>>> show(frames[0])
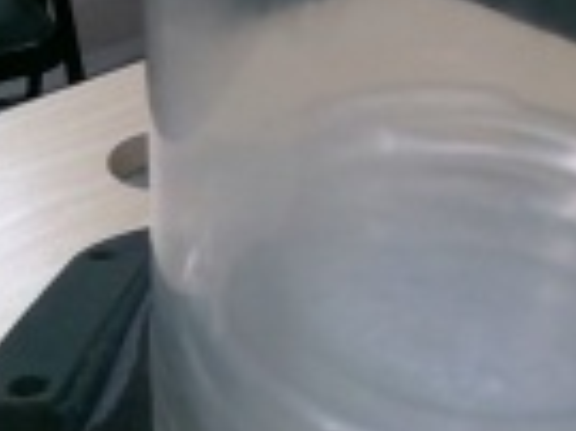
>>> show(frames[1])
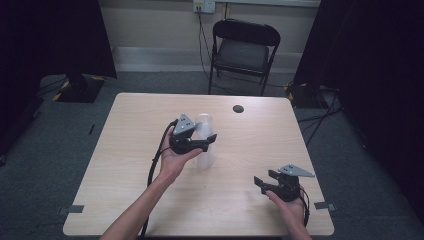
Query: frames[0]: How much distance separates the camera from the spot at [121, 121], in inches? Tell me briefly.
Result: 17.4 inches.
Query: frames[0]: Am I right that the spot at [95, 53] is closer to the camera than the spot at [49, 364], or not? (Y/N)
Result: N
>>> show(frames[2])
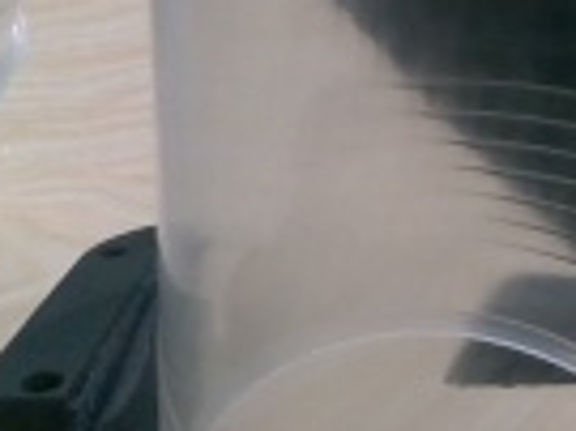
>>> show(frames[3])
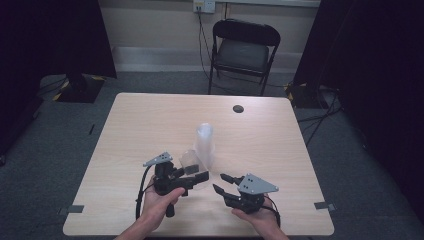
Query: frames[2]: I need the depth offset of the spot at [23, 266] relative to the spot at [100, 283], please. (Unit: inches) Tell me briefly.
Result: The spot at [23, 266] is farther by 7.0 inches.
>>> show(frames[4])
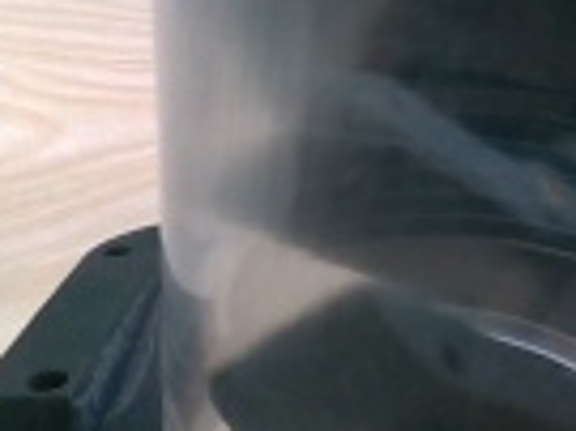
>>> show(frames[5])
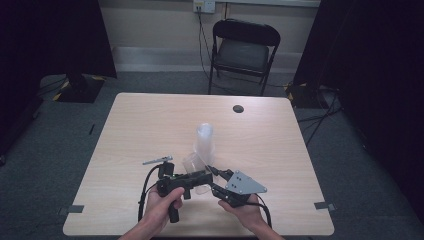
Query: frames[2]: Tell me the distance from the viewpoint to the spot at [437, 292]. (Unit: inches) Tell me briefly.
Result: 2.6 inches from the camera.
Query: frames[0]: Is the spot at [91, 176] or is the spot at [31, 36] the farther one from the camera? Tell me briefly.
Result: The spot at [31, 36] is more distant.
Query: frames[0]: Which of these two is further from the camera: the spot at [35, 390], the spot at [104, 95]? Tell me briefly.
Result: The spot at [104, 95] lies farther out.
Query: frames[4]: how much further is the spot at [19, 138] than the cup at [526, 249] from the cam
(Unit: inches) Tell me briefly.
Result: Something like 10.5 inches.
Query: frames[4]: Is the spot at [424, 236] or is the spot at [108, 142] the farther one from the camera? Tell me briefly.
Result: The spot at [108, 142] is farther.
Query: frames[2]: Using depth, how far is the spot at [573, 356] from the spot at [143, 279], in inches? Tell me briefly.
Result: Around 1.7 inches, point to point.
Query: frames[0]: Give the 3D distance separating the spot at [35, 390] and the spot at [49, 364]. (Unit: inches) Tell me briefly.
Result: Roughly 0.1 inches in a straight line.
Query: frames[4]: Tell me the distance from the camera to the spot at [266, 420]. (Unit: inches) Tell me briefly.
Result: It's roughly 2.8 inches from the lens.
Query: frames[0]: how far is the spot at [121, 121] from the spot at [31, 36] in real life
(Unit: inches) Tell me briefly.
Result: Straight line: 25.5 inches.
